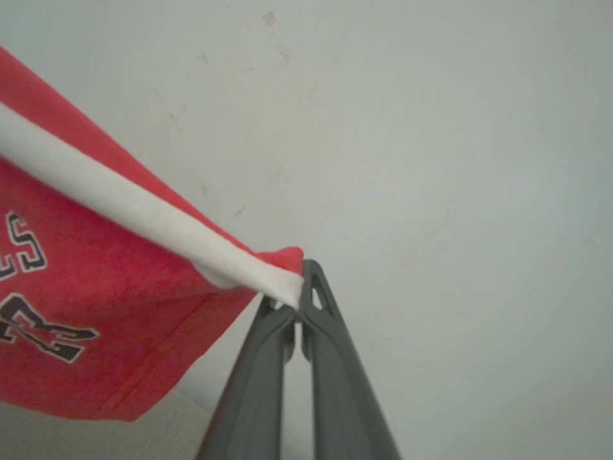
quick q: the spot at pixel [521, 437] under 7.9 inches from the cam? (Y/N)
N

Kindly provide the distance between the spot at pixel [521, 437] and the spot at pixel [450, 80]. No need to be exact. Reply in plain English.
They're about 19 inches apart.

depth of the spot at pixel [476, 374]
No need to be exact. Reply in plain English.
Around 17 inches.

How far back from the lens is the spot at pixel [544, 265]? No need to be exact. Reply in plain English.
Looks like 15 inches.

